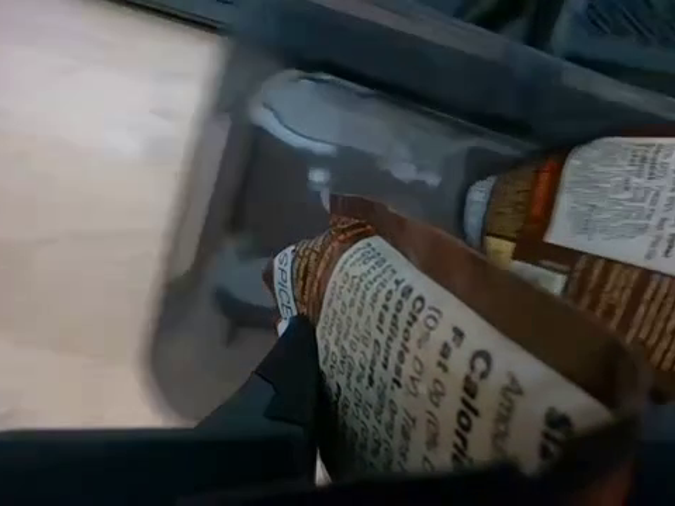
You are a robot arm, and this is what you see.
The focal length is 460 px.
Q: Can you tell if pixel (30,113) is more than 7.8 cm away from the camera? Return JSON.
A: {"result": true}
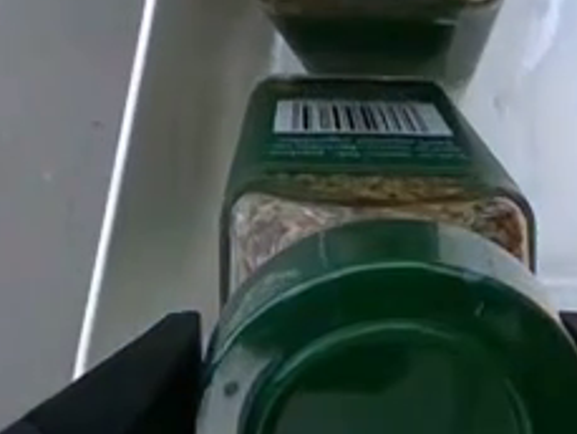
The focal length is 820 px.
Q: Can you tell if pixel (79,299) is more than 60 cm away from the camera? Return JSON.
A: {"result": true}
